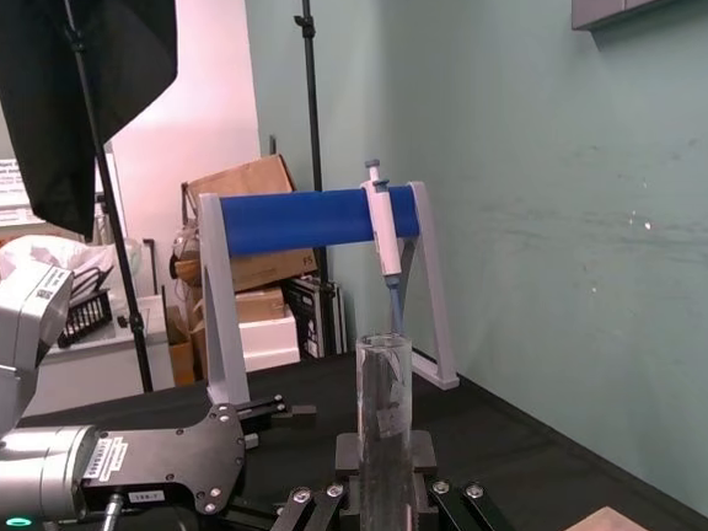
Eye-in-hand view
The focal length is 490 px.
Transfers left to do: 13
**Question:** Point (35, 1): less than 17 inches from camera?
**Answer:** No

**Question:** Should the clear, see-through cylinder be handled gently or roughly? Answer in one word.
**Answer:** Gently

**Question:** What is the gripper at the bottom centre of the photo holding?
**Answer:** A clear cylinder

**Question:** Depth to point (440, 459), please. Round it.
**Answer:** 19 inches

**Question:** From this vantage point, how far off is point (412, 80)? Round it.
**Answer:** 47 inches

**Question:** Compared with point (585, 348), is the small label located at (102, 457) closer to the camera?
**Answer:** Yes

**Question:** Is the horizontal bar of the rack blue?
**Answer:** Yes, the rack's horizontal bar is blue.

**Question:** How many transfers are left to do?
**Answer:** 13 transfers

